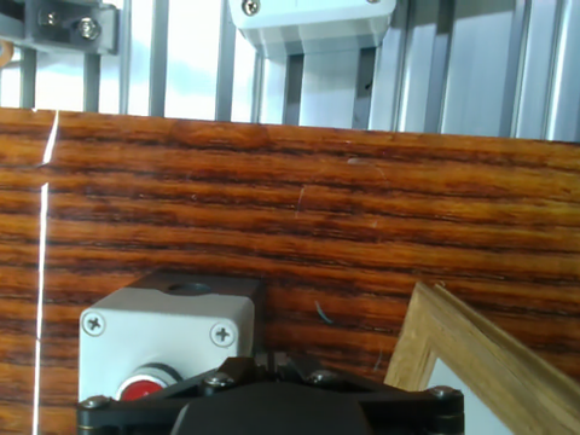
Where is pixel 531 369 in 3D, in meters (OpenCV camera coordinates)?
(0.089, 0.056, 0.204)

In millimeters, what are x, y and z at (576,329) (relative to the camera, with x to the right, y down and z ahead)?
(158, 62, 306)

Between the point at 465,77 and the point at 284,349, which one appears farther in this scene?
the point at 284,349

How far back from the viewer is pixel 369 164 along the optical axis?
1.009 ft

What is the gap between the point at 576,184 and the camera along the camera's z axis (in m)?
0.298

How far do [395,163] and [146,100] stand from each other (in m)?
0.148

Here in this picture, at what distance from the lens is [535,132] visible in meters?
0.298

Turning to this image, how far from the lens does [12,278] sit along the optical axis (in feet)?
1.096

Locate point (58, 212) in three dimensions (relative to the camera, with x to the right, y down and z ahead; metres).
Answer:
(-0.139, -0.003, 0.327)

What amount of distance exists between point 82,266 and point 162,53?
13.5cm

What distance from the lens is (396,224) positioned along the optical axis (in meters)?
0.310

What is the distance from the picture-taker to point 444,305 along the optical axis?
0.902 ft

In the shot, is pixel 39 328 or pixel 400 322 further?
pixel 39 328

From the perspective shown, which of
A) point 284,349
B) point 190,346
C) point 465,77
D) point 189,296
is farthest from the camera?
point 284,349

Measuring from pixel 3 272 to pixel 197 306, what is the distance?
0.155 meters

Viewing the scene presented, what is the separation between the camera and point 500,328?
311mm

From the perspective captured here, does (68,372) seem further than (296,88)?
Yes

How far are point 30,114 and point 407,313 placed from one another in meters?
0.248

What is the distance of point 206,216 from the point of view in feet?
1.048

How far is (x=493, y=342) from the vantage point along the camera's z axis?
0.227m

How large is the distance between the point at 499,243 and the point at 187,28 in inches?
8.38

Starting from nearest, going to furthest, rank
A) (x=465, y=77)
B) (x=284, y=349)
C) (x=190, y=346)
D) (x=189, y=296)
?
(x=190, y=346), (x=189, y=296), (x=465, y=77), (x=284, y=349)

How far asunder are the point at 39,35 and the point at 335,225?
18.9 cm
